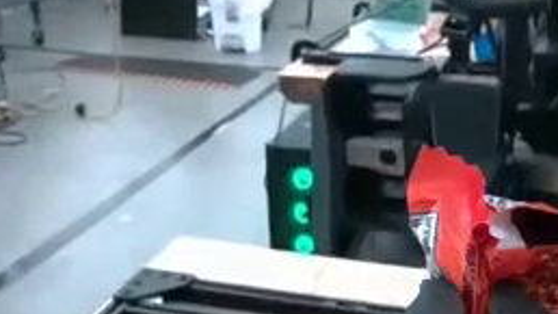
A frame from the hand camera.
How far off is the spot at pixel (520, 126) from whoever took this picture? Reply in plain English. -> Approximately 0.19 m.
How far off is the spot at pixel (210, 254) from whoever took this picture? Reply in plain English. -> Approximately 0.83 m.
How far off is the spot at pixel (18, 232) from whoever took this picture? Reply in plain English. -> Approximately 2.96 m.
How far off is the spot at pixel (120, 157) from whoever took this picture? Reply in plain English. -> Approximately 3.71 m.
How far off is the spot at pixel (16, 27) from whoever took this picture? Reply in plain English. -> Approximately 6.02 m.
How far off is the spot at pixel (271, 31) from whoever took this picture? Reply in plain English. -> Approximately 5.95 m.
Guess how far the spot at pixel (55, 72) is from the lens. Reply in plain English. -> The depth is 5.27 m.
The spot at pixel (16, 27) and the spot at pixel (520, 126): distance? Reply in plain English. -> Straight line: 6.27 m.
